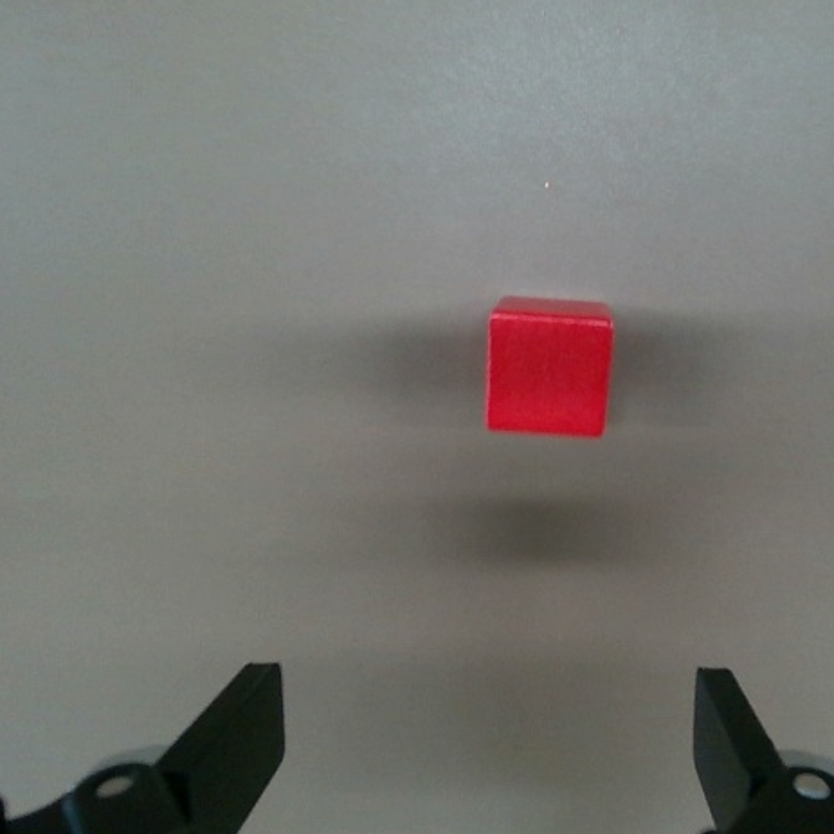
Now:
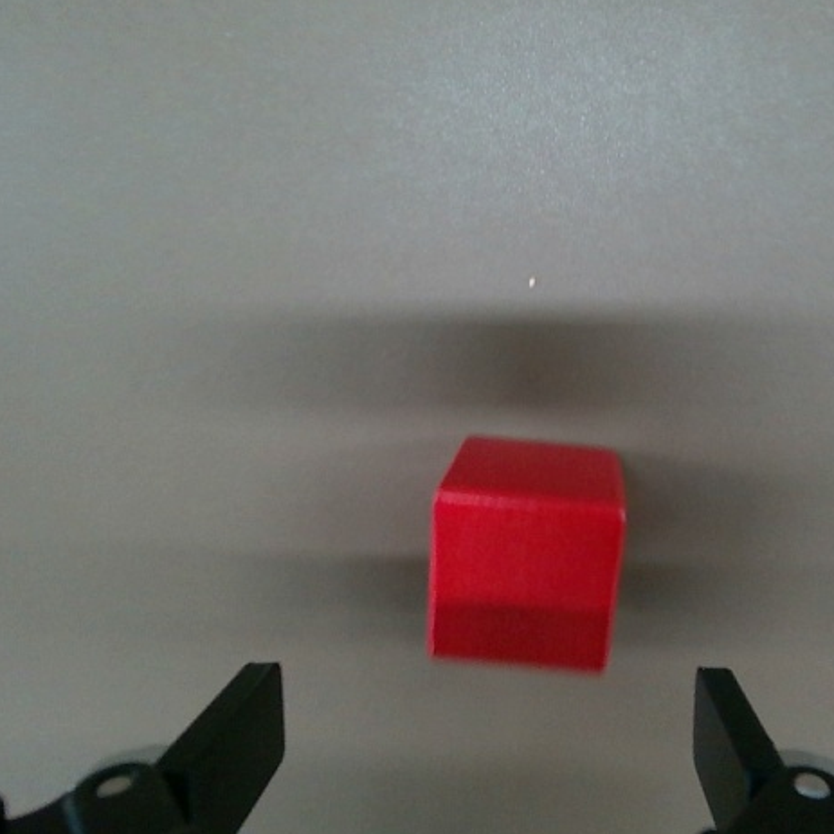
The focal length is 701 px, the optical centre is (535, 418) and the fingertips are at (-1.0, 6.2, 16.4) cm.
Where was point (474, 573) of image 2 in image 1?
[516, 365]
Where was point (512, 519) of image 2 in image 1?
[539, 329]
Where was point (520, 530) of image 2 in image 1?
[544, 336]
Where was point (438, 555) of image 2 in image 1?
[492, 354]
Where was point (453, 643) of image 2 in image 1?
[501, 415]
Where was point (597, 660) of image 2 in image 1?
[597, 427]
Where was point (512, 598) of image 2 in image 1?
[540, 382]
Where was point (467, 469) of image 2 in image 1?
[507, 304]
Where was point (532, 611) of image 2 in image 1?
[553, 392]
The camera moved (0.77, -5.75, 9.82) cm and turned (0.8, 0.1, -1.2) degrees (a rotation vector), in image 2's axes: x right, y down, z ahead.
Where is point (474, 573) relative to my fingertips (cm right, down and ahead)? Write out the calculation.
Same point in image 1: (516, 365)
Lens distortion: small
With the camera's turn undone = (516, 365) rotated by (-0.8, -0.1, 1.2) degrees = (516, 374)
Disparity in y = 374 − 573 = -199 px
Pixels from centre = 374 − 418 = -44 px
Depth = (focal length × move down − pixels from centre × move ahead) / disparity = (701 × (-5.75) − (-44) × 9.82) / (-199) = (-4030.75 − (-432.08)) / (-199) = -3598.67 / (-199) = 18.1 cm
Right of the camera = (x − centre x) × depth / focal length = (474 − 535) × 18.1 / 701 = -1.6 cm
Down from the camera = (y − centre y) × depth / focal length = (573 − 418) × 18.1 / 701 = 4.0 cm
Offset = (right, down, depth) − fingertips = (-1.6, 4.0, 18.1) − (-1.0, 6.2, 16.4) = (-0.6, -2.2, 1.7) cm
Would closing now pinch that exact spot? no
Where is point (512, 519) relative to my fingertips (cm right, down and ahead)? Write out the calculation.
Same point in image 1: (539, 329)
Lens distortion: small
With the camera's turn undone = (539, 329) rotated by (-0.8, -0.1, 1.2) degrees = (540, 339)
Disparity in y = 339 − 519 = -180 px
Pixels from centre = 339 − 418 = -79 px
Depth = (focal length × move down − pixels from centre × move ahead) / disparity = (701 × (-5.75) − (-79) × 9.82) / (-180) = (-4030.75 − (-775.78)) / (-180) = -3254.97 / (-180) = 18.1 cm
Right of the camera = (x − centre x) × depth / focal length = (512 − 535) × 18.1 / 701 = -0.6 cm
Down from the camera = (y − centre y) × depth / focal length = (519 − 418) × 18.1 / 701 = 2.6 cm
Offset = (right, down, depth) − fingertips = (-0.6, 2.6, 18.1) − (-1.0, 6.2, 16.4) = (0.4, -3.6, 1.7) cm
Would closing now pinch that exact spot? no
